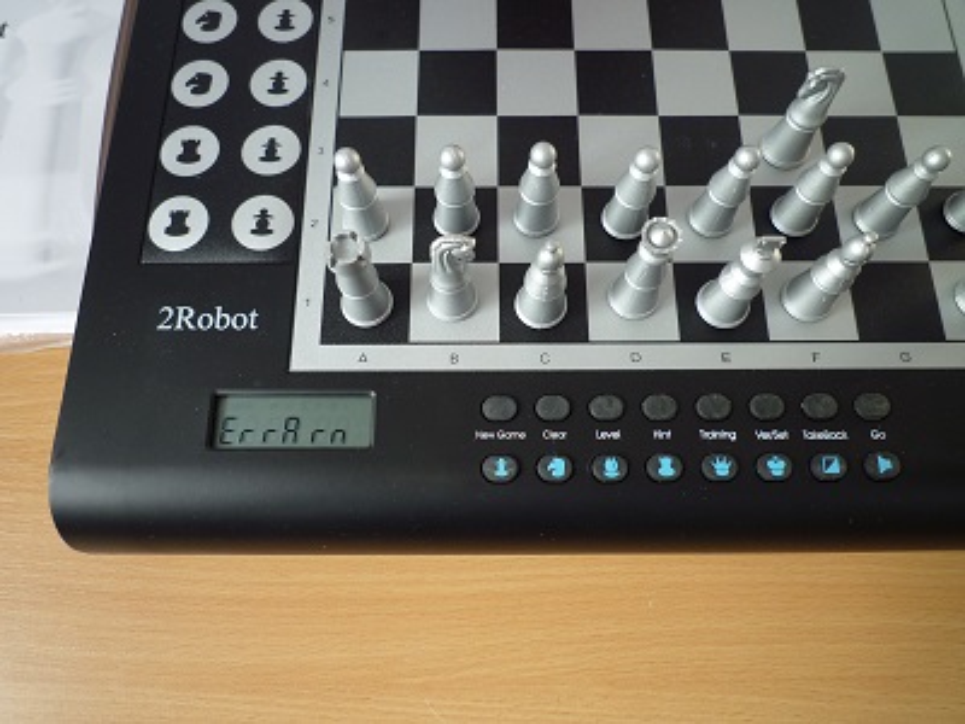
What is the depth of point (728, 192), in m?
0.205
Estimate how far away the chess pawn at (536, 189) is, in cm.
21.2
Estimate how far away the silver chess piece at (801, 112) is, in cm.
22.1
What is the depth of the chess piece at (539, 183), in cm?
21.2
